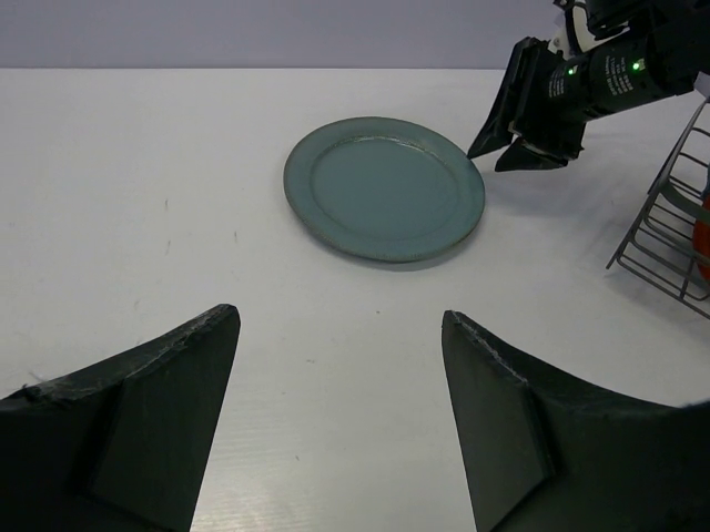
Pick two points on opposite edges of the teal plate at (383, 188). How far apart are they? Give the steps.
Actual size ≈ 21.4 cm
Edges: (285, 169), (482, 209)
Apparent size = √((482 - 285)² + (209 - 169)²) = 201 px
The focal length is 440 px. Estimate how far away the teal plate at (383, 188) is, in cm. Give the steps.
Depth = focal length × actual size / apparent size = 440 × 21.4 / 201 = 46.8 cm
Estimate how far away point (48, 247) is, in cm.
40.3
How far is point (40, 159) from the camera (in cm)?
47.0
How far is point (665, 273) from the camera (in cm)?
45.3
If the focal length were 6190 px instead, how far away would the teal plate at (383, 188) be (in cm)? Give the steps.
Depth = focal length × actual size / apparent size = 6190 × 21.4 / 201 = 659.0 cm
